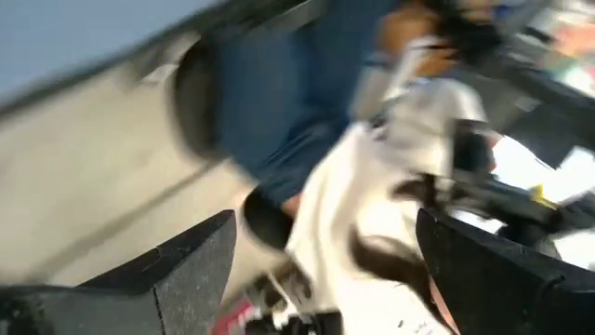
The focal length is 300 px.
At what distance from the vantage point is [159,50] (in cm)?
27.2

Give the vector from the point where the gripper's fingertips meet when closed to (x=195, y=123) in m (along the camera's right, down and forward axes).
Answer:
(-0.224, -0.115, 0.507)

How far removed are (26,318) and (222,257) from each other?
2.17 inches

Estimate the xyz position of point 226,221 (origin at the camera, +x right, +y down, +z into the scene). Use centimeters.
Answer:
(-2.2, 1.6, 9.2)

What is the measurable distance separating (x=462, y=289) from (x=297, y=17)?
0.291 meters

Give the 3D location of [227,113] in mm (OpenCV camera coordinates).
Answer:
(-143, -111, 593)

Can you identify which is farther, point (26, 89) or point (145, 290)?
point (26, 89)

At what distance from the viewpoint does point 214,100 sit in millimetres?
589

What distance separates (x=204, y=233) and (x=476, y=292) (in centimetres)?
7.1

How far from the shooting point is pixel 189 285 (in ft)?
0.225

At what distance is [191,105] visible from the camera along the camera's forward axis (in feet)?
1.898

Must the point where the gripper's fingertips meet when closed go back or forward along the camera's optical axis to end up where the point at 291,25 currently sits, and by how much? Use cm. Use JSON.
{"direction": "forward", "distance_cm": 19.3}

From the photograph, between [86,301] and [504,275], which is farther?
[504,275]

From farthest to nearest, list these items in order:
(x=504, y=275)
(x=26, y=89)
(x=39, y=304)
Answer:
(x=26, y=89)
(x=504, y=275)
(x=39, y=304)

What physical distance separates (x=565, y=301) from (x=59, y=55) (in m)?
0.298

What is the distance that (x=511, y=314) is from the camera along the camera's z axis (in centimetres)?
6.3

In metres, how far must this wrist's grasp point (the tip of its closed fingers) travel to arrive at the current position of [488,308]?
0.054

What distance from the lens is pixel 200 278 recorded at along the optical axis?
75 millimetres

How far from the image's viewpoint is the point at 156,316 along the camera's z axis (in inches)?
2.23

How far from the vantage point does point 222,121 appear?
0.607 m

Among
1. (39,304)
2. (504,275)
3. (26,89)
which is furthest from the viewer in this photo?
(26,89)

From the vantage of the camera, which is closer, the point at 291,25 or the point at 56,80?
the point at 56,80

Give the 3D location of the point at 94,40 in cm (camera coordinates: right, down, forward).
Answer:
(-15.7, -9.9, 22.7)

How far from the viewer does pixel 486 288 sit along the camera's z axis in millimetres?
70

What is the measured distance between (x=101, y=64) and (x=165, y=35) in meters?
0.058

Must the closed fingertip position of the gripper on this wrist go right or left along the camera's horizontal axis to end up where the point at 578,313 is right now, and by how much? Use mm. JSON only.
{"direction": "right", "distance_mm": 36}
